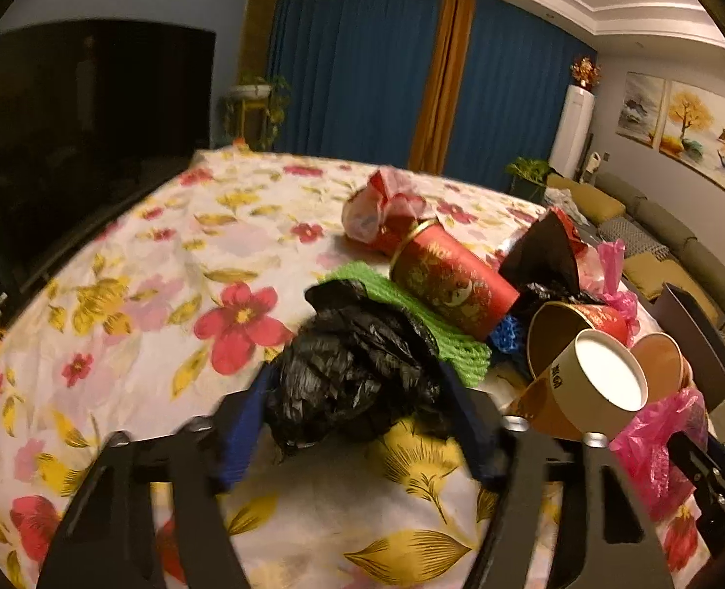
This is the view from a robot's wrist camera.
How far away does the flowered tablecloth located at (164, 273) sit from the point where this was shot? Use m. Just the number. 0.23
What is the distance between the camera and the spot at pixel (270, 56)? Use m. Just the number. 2.32
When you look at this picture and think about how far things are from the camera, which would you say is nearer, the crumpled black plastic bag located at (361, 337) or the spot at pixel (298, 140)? crumpled black plastic bag located at (361, 337)
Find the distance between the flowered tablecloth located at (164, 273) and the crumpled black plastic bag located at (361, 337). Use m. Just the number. 0.21
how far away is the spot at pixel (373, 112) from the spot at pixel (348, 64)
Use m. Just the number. 0.62
